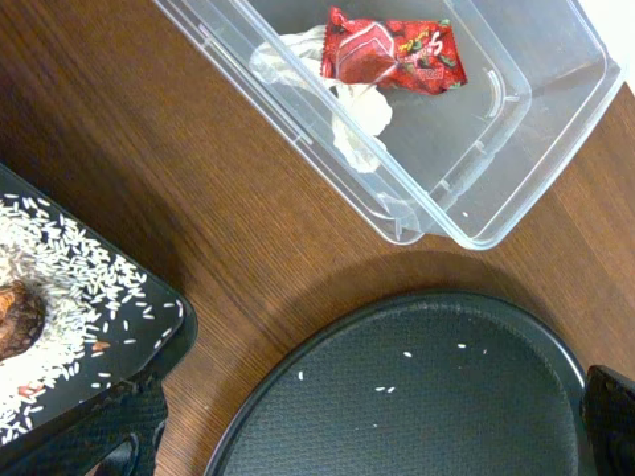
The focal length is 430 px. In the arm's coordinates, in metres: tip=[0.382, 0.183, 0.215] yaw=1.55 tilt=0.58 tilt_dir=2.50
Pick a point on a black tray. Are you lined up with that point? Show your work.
Black tray: pixel (91, 418)
Going straight down, the gripper lands at: (263, 287)
Error right in the picture ≈ -0.052 m
Error up in the picture ≈ 0.003 m
Picture right, in the arm's axes = (cos(yaw), sin(yaw)) = (cos(1.55), sin(1.55)) = (0.021, 1.000)
Picture up, in the arm's axes = (-sin(yaw), cos(yaw)) = (-1.000, 0.021)
Move = error right × picture right + error up × picture up = -0.052 × (0.021, 1.000) + 0.003 × (-1.000, 0.021) = (-0.004, -0.052) m
Goal = tip + move = (0.382, 0.183) + (-0.004, -0.052) = (0.378, 0.131) m
Distance to move = √((-0.004)² + (-0.052)²) = 0.052 m
Lined up (within 0.02 m)? 0.052 ≥ 0.02, so no
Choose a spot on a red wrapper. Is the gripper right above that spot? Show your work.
Red wrapper: pixel (394, 53)
Going straight down, the gripper lands at: (263, 287)
Error right in the picture ≈ 0.087 m
Error up in the picture ≈ 0.168 m
Picture right, in the arm's axes = (cos(yaw), sin(yaw)) = (cos(1.55), sin(1.55)) = (0.021, 1.000)
Picture up, in the arm's axes = (-sin(yaw), cos(yaw)) = (-1.000, 0.021)
Move = error right × picture right + error up × picture up = 0.087 × (0.021, 1.000) + 0.168 × (-1.000, 0.021) = (-0.166, 0.091) m
Goal = tip + move = (0.382, 0.183) + (-0.166, 0.091) = (0.216, 0.274) m
Distance to move = √((-0.166)² + 0.091²) = 0.189 m
Lined up (within 0.02 m)? 0.189 ≥ 0.02, so no
